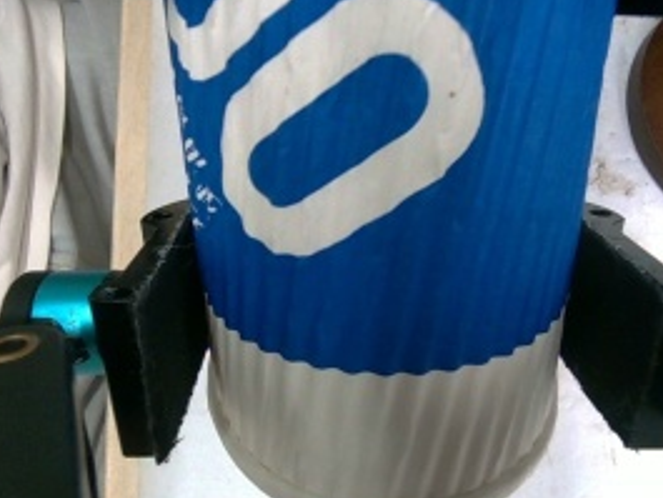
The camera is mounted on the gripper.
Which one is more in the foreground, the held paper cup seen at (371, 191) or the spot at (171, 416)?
the held paper cup seen at (371, 191)

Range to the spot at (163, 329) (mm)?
about 78 mm

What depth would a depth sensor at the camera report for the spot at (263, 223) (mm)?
about 63 mm

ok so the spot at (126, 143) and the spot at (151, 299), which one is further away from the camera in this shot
the spot at (126, 143)

